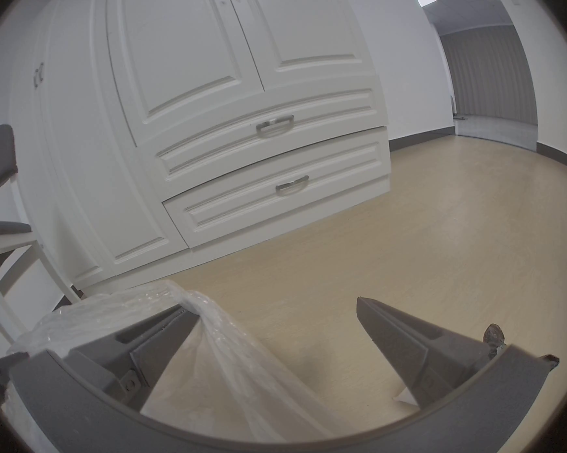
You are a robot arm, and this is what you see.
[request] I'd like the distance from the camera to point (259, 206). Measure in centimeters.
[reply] ~52.7 cm
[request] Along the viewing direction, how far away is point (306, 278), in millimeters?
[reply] ~400 mm
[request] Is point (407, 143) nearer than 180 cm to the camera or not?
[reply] yes
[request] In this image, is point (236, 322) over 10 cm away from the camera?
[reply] yes
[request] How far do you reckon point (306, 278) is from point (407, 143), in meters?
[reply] ~1.483 m
